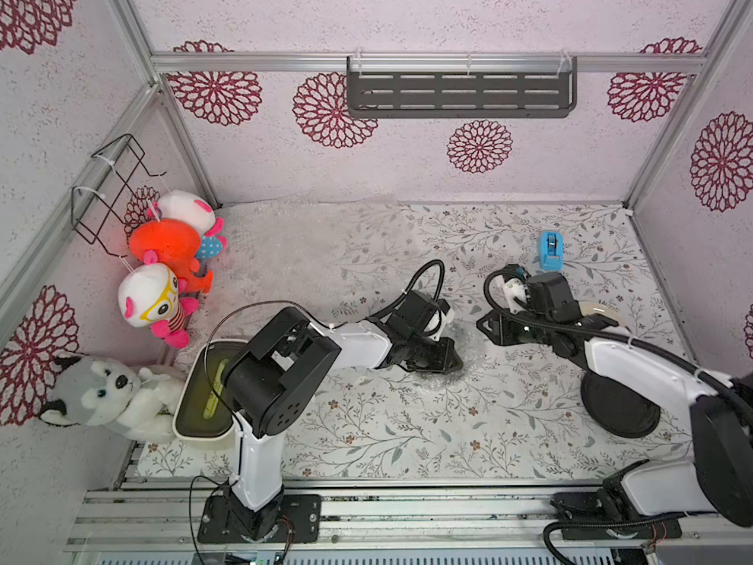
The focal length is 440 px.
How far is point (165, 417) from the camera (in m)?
0.822
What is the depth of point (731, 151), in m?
0.917
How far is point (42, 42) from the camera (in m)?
0.684
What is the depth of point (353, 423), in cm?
86.2
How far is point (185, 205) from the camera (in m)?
0.959
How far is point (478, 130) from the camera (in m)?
1.112
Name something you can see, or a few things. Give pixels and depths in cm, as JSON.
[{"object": "white pink plush toy", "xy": [189, 208], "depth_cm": 96.1}, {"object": "grey husky plush toy", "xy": [140, 404], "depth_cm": 77.2}, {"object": "white plush doll yellow glasses", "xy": [148, 295], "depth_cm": 81.4}, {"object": "red orange plush toy", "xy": [170, 243], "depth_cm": 89.8}, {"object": "black plate", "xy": [615, 418], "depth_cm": 84.2}]
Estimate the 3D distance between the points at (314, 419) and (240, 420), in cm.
35.0
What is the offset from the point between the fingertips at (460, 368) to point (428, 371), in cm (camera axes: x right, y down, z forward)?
-7.0, -1.4, -7.7
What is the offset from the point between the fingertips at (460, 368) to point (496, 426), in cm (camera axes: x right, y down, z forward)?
6.4, 9.7, -6.0
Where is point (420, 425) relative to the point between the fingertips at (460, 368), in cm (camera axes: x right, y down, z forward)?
-8.5, 9.5, -6.1
